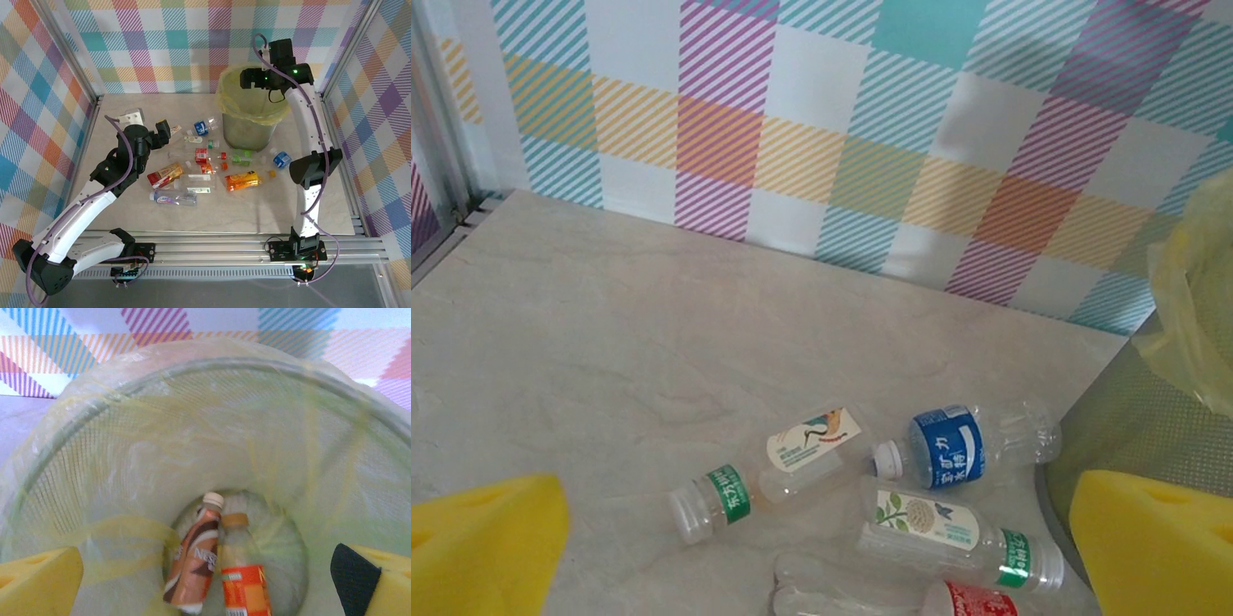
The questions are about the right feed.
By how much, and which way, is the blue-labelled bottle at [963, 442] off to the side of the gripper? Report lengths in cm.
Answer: Right 12.2 centimeters.
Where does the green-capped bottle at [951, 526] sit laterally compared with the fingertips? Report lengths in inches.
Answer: Right 3.9 inches.
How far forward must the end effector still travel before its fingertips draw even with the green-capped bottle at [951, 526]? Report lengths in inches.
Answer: 7.4 inches.
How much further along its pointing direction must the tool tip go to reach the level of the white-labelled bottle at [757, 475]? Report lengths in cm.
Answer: 20.9 centimeters.
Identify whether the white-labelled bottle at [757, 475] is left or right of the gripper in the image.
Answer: Left.
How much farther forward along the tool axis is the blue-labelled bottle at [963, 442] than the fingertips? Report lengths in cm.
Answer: 25.6 centimeters.
